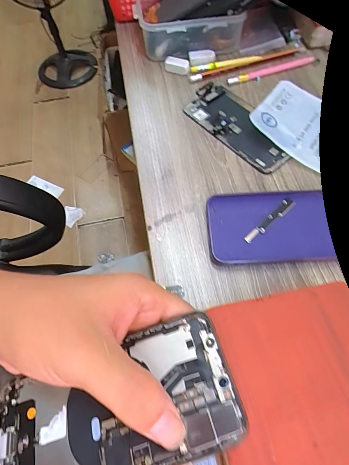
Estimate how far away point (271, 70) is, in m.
0.36
